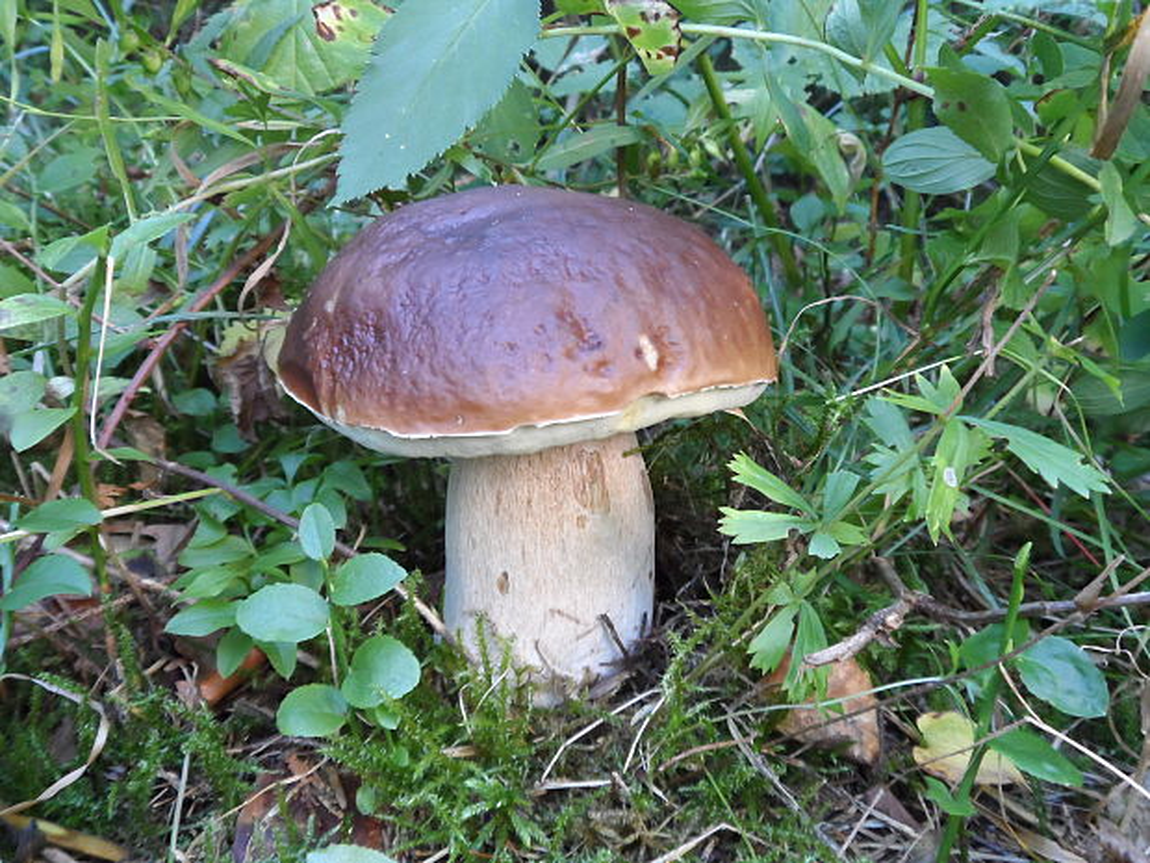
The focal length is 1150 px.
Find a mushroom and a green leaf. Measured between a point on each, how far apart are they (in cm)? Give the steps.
Mushroom: at (533, 394), depth ~ 28.8 cm
Green leaf: at (1047, 457), depth ~ 27.0 cm
Offset across the image ~ 12.3 cm
Depth offset = 28.8 - 27.0 = 1.8 cm
Straight-line distance = sqrt(offset across the image**2 + depth offset**2) = sqrt(12.3**2 + 1.8**2) = 12.4 cm
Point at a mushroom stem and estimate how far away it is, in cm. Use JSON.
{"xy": [551, 557], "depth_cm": 35.4}
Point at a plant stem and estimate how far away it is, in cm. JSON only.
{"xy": [80, 418], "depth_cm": 31.3}
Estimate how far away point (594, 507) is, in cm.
35.5
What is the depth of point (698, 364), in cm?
30.4
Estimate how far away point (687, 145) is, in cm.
41.1
